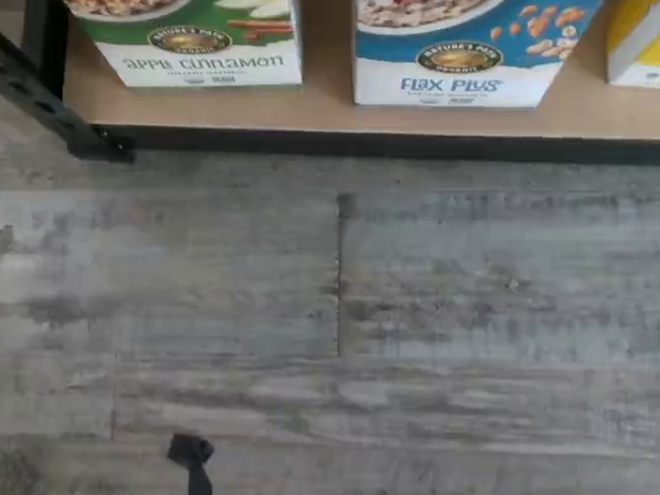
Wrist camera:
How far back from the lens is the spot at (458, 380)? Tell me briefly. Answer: I'd say 22.8 inches.
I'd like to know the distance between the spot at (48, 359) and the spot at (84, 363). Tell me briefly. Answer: Somewhere around 1.2 inches.
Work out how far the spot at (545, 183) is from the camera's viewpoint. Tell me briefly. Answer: 23.5 inches.
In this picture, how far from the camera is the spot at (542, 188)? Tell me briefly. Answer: Roughly 23.5 inches.
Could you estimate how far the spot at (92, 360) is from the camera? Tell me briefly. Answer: Maybe 23.3 inches.
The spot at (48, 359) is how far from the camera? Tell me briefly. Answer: 23.4 inches from the camera.
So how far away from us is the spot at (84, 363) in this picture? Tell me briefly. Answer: Depth: 23.3 inches.
